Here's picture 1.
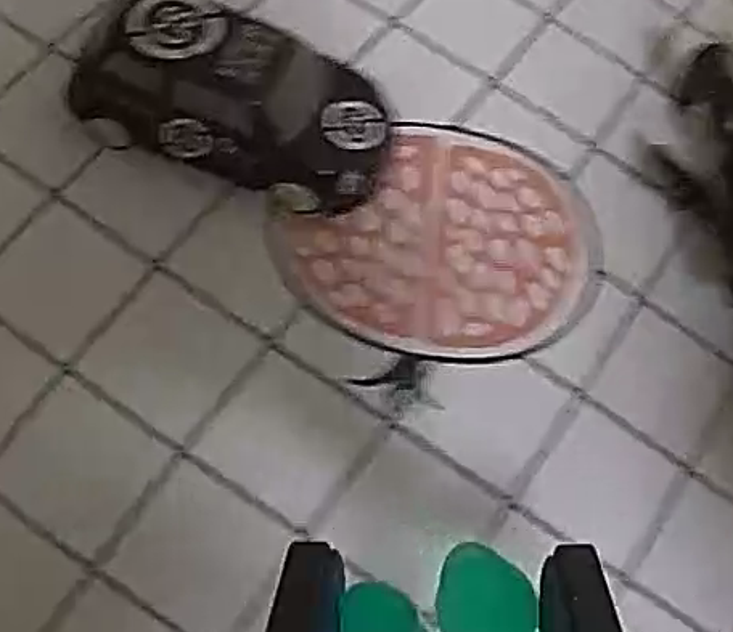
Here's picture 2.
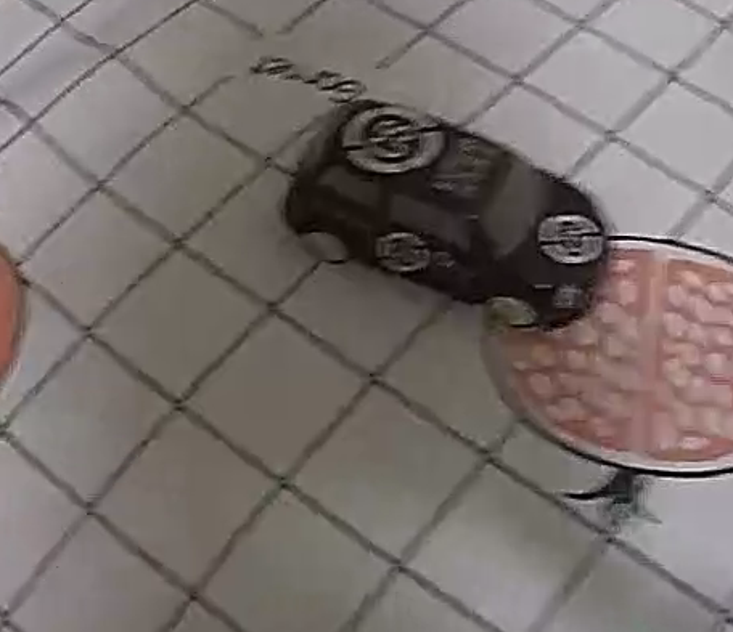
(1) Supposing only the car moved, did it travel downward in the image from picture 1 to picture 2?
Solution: Yes
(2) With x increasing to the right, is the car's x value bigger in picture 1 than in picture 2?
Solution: No
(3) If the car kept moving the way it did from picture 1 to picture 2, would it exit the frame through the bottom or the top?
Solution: The bottom
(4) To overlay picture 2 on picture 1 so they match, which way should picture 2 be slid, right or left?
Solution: Left
